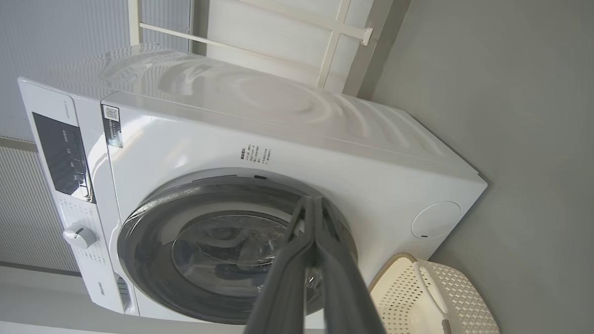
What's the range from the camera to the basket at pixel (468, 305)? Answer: 36.6 centimeters
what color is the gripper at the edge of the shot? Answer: it's dark grey.
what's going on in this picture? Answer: it's a sideways view of a white front-loading washing machine with a plastic basket by it and a dark gripper in front.
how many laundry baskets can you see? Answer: just one
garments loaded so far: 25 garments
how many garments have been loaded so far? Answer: 25 garments have been loaded so far.
